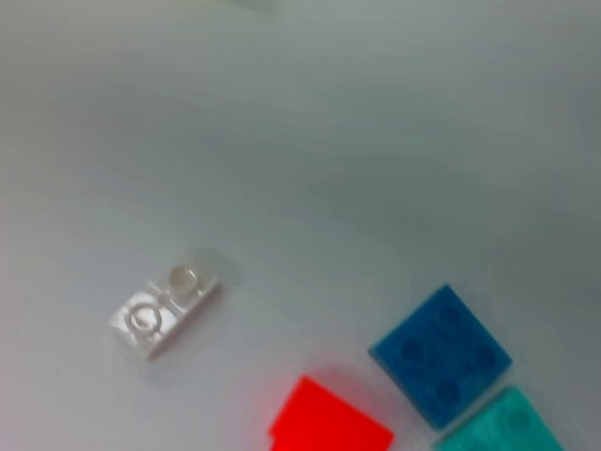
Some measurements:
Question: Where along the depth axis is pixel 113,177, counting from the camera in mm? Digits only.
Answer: 230

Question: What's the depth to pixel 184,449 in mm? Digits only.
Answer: 212

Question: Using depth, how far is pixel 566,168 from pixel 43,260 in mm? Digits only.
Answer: 168

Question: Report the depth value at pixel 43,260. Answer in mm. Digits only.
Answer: 222

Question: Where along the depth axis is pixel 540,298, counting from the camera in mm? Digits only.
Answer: 233

